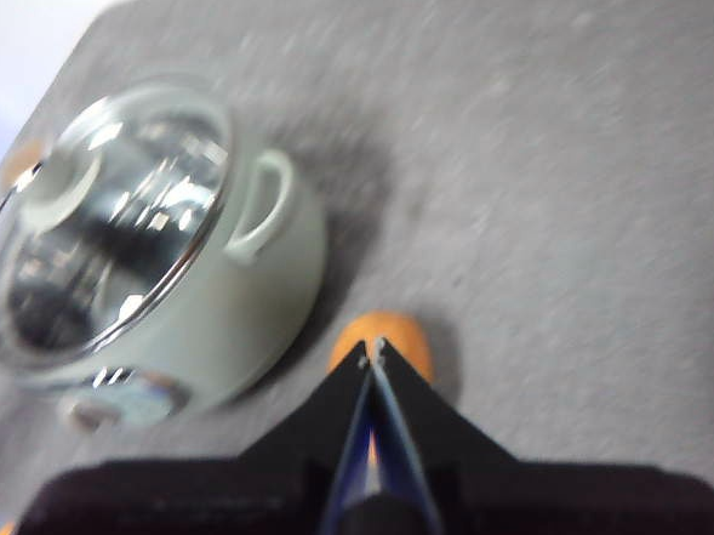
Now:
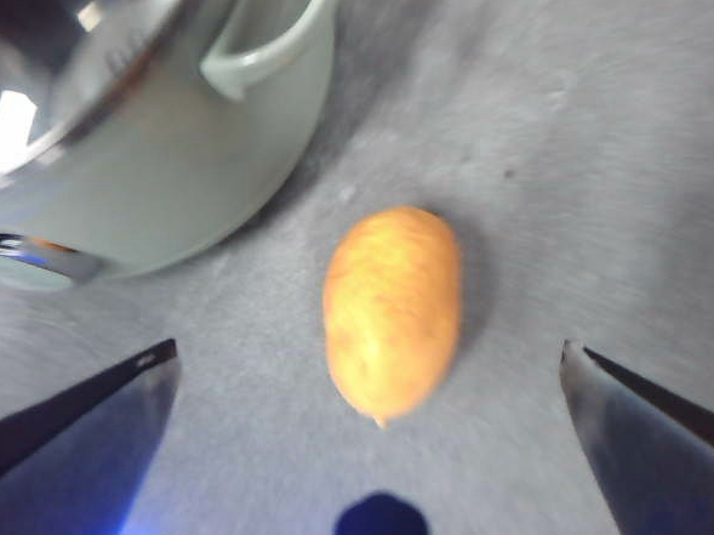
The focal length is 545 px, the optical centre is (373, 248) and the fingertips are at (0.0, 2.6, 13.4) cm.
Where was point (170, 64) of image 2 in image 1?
[206, 250]
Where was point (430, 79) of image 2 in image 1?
[395, 235]
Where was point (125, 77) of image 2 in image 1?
[181, 260]
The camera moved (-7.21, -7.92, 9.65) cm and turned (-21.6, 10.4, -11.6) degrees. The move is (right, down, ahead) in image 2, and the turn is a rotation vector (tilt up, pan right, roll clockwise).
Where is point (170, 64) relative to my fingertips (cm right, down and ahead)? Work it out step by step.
Same point in image 1: (206, 250)
Lens distortion: small
Without the rotation = (206, 250) rotated by (21.6, -10.4, 11.6) degrees = (95, -26)
Disparity in y = -26 - 64 = -90 px
Pixels from centre = -26 - 248 = -274 px
Depth = (focal length * move down - pixels from centre * move ahead) / disparity = (545 * (-7.92) - (-274) * 9.65) / (-90) = (-4316.4 - (-2644.1)) / (-90) = -1672.3 / (-90) = 18.6 cm
Right of the camera = (x - centre x) * depth / focal length = (170 - 373) * 18.6 / 545 = -6.9 cm
Down from the camera = (y - centre y) * depth / focal length = (64 - 248) * 18.6 / 545 = -6.3 cm
Offset = (right, down, depth) - fingertips = (-6.9, -6.3, 18.6) - (0.0, 2.6, 13.4) = (-6.9, -8.9, 5.2) cm
Would closing now pinch that exact spot? no
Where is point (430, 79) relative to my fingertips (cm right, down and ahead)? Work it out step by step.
Same point in image 1: (395, 235)
Lens distortion: small
Without the rotation = (395, 235) rotated by (21.6, -10.4, 11.6) degrees = (317, 11)
Disparity in x = 317 - 430 = -113 px
Pixels from centre = 317 - 373 = -56 px
Depth = (focal length * move right - pixels from centre * move ahead) / disparity = (545 * (-7.21) - (-56) * 9.65) / (-113) = (-3929.45 - (-540.4)) / (-113) = -3389.05 / (-113) = 30.0 cm
Right of the camera = (x - centre x) * depth / focal length = (430 - 373) * 30.0 / 545 = 3.1 cm
Down from the camera = (y - centre y) * depth / focal length = (79 - 248) * 30.0 / 545 = -9.3 cm
Offset = (right, down, depth) - fingertips = (3.1, -9.3, 30.0) - (0.0, 2.6, 13.4) = (3.1, -11.9, 16.6) cm
Would closing now pinch that exact spot? no
